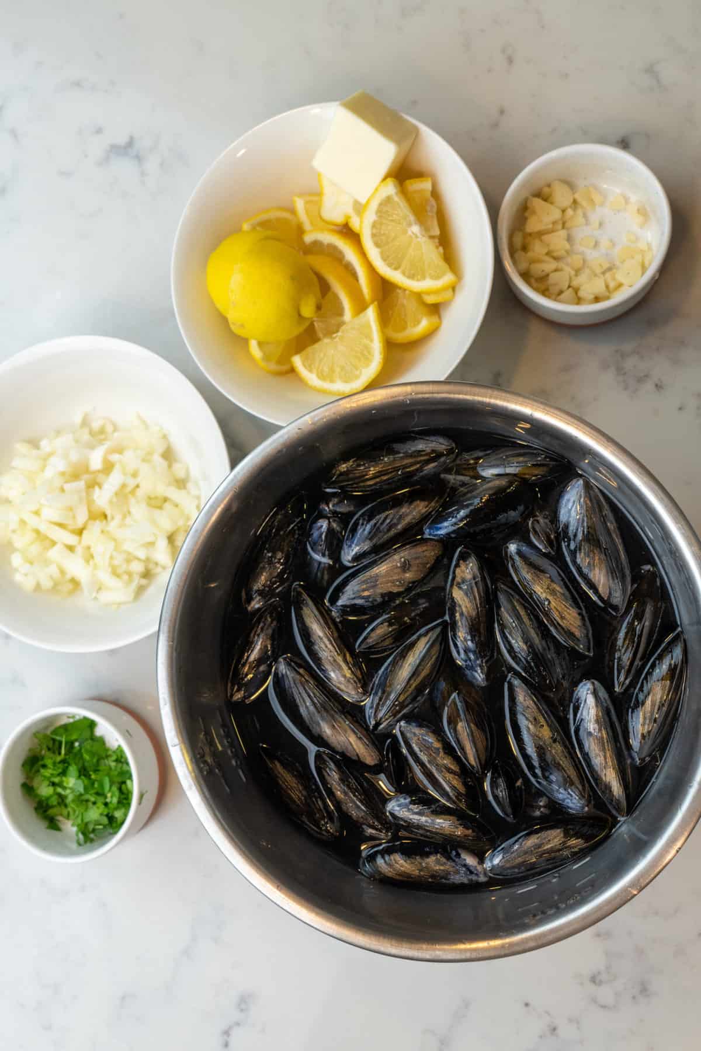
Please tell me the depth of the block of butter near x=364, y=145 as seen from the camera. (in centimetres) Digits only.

55.6

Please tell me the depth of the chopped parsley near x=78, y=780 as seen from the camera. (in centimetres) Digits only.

59.9

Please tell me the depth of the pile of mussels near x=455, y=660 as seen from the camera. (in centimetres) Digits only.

50.0

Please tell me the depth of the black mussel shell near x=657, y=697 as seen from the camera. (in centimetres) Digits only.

47.9

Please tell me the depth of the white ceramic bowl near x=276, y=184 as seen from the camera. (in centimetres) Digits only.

59.2

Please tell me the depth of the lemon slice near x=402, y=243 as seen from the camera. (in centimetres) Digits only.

56.7

